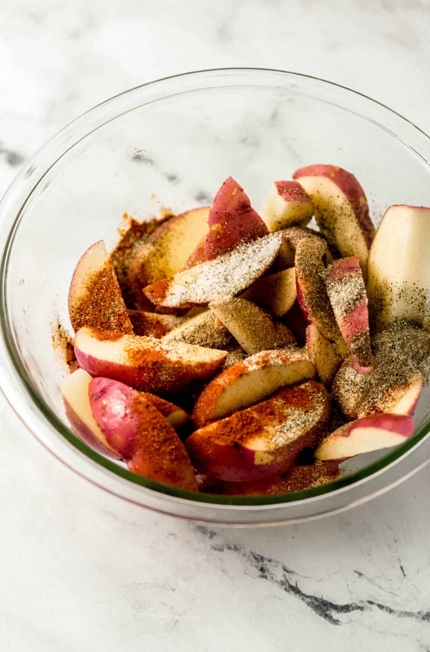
| the red potato wedge near (145, 360) longest visible dimension | 6.8 cm |
| the red potato wedge near (145, 360) width (real) | 2.5 cm |
| the red potato wedge near (145, 360) depth estimate | 47.6 cm |
